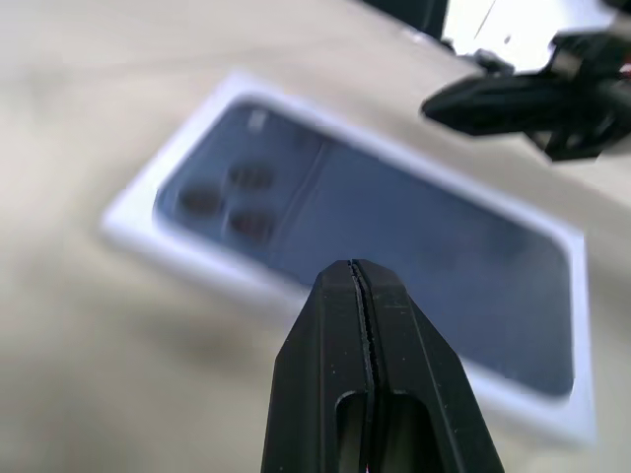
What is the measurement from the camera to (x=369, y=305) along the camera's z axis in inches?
2.76

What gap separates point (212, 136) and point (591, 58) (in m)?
0.179

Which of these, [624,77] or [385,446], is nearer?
[385,446]

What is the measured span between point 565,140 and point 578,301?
0.338 ft

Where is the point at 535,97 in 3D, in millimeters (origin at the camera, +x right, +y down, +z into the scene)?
(112, -73, 195)

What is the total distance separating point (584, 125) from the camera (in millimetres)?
195

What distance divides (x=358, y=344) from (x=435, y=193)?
11.5 centimetres

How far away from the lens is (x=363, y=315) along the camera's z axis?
69mm

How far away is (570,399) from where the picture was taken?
0.130 m

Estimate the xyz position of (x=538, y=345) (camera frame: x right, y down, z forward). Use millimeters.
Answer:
(75, 36, 129)

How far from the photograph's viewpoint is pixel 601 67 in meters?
0.180

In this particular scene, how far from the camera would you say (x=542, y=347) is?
0.130 m

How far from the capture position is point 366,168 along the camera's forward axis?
0.515 ft

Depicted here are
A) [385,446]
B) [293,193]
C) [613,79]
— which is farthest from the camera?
[613,79]

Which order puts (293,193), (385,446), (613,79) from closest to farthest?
(385,446)
(293,193)
(613,79)

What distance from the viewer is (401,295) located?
76 millimetres

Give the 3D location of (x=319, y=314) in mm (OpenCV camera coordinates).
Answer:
(1, 13, 68)

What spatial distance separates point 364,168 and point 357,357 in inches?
4.16

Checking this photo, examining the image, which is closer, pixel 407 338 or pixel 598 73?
pixel 407 338

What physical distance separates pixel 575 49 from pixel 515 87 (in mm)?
31

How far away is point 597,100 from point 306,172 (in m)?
0.155

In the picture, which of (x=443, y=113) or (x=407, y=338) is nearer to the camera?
(x=407, y=338)

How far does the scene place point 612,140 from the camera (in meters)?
0.197
